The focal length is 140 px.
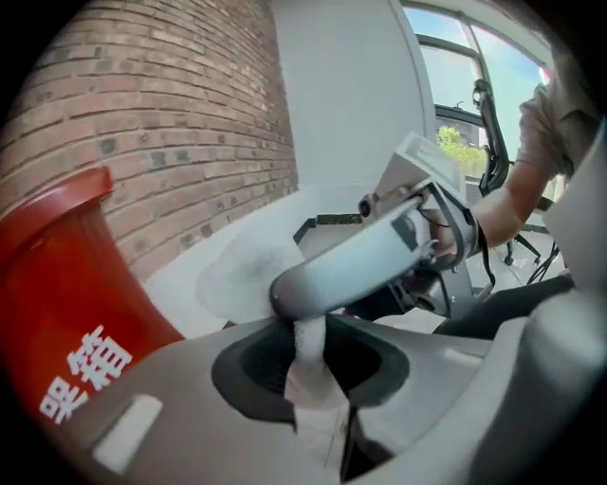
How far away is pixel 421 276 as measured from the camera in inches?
3.84

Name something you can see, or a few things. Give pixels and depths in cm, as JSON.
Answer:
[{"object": "cloth", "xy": [308, 366], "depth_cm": 9.4}]

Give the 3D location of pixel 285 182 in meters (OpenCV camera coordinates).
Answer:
(-0.135, -0.438, 0.965)

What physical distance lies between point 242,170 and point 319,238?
698 millimetres

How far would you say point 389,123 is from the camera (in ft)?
2.578

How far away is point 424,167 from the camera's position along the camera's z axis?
7.6 cm

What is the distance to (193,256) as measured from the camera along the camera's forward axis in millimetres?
370

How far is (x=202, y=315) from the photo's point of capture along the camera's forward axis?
35.1cm

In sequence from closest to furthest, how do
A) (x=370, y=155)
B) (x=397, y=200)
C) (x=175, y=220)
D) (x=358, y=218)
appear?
(x=397, y=200) < (x=175, y=220) < (x=370, y=155) < (x=358, y=218)

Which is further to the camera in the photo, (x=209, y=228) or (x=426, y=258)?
(x=209, y=228)

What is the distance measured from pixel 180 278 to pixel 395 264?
47.5cm

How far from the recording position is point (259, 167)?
670 mm

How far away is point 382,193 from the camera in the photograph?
12.2 centimetres

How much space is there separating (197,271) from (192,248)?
71 mm

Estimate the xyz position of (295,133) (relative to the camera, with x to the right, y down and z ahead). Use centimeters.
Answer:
(-7.9, -91.3, 100.5)

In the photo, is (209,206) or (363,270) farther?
(209,206)

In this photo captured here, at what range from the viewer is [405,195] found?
8.9 cm

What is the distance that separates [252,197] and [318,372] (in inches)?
27.22
